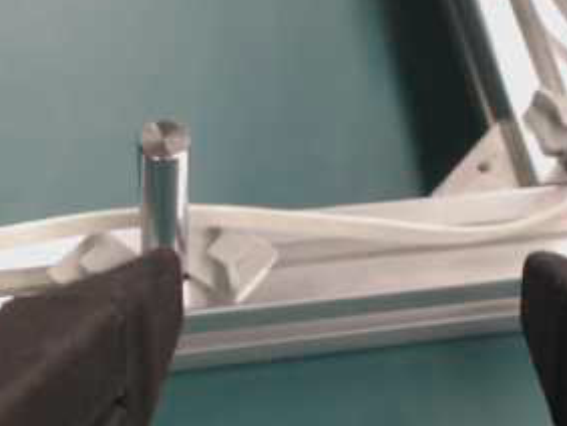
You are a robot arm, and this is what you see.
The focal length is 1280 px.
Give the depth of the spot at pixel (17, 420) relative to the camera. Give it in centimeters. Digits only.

10.8

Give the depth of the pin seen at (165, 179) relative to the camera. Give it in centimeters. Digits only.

29.8

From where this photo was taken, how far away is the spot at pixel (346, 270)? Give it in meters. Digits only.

0.340

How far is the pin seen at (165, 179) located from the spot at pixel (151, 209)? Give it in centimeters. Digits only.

1.3

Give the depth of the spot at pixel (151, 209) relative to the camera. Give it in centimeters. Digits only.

30.8

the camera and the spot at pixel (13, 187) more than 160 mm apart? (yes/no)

yes

